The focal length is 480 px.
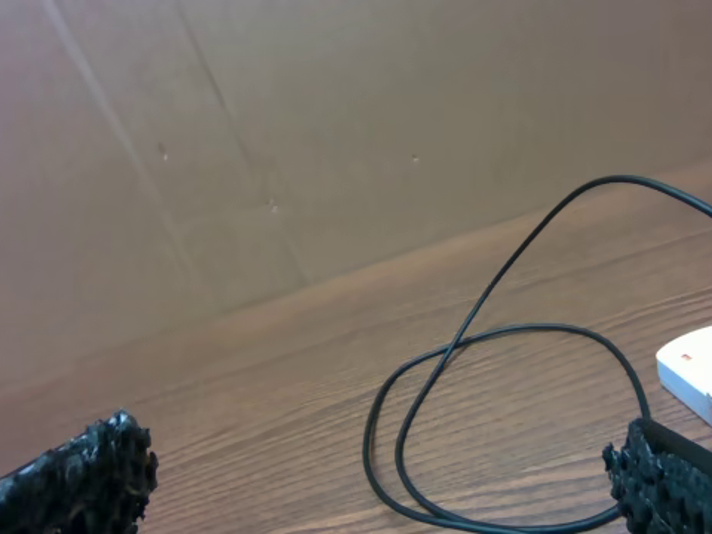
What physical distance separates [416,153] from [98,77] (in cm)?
38.4

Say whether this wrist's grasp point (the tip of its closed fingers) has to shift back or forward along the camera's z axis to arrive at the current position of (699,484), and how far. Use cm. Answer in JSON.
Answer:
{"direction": "back", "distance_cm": 2.6}

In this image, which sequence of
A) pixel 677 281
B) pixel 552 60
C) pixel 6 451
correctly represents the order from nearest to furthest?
pixel 677 281, pixel 552 60, pixel 6 451

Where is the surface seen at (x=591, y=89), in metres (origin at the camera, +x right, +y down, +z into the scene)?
(0.272, -0.205, 0.534)

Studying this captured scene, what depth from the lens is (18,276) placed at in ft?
2.303

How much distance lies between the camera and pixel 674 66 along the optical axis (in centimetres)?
51.4

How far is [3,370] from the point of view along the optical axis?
77.1 cm

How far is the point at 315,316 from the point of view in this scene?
1.872 feet

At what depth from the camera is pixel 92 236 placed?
66.7 centimetres

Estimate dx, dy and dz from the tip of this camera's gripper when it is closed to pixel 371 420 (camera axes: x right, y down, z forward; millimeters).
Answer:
(6, 85, 281)

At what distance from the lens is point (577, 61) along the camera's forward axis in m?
0.523

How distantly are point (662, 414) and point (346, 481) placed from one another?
0.686 ft

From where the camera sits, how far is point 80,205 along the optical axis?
65.1 centimetres

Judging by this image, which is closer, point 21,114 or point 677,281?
point 677,281

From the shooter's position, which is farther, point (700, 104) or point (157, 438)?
point (700, 104)

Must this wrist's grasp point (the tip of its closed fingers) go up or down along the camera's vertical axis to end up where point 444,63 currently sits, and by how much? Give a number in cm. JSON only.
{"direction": "up", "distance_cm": 26.6}

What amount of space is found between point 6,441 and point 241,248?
353mm

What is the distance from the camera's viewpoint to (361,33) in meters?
0.535

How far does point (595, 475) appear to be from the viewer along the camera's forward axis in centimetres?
26.3

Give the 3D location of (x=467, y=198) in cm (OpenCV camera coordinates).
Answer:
(14.2, -8.7, 59.9)

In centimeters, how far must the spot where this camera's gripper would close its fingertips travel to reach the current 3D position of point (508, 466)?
23.5

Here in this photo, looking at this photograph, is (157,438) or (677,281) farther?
(157,438)

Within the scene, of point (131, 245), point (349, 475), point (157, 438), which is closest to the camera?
point (349, 475)

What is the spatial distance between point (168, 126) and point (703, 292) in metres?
0.586

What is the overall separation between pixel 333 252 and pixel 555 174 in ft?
0.985

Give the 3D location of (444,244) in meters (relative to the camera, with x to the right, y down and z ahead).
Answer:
(0.113, -0.029, 0.607)

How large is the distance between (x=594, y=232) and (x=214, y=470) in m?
0.430
